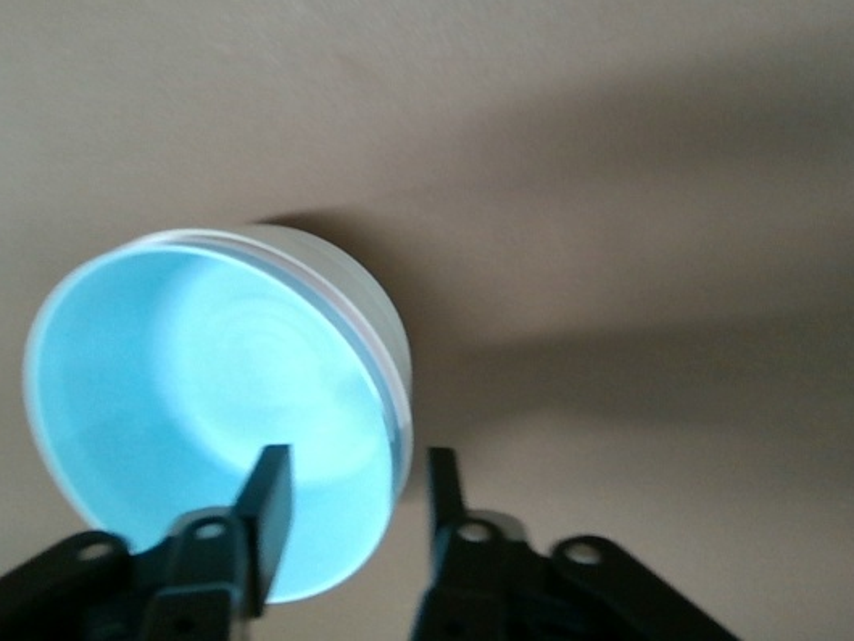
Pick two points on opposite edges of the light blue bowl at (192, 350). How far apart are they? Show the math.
Actual size ≈ 11.4 cm
Opposite edges: (34, 322), (409, 461)
Apparent size = √((409 − 34)² + (461 − 322)²) = 400 px
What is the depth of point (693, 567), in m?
0.22
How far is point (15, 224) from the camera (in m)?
0.24
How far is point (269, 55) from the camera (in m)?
0.20
